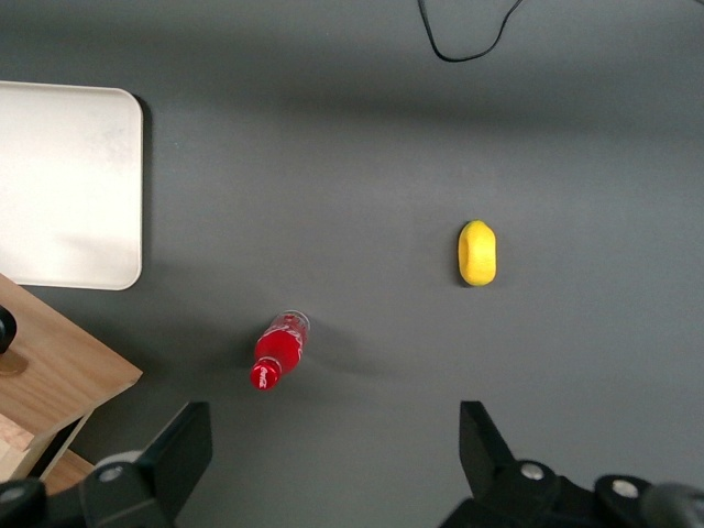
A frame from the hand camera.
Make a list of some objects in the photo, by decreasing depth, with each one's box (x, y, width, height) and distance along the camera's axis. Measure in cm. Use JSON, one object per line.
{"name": "white tray", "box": [0, 81, 142, 209], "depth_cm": 57.2}
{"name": "yellow oval object", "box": [458, 220, 38, 66], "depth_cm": 54.1}
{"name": "red bottle", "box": [250, 310, 60, 81], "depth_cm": 45.8}

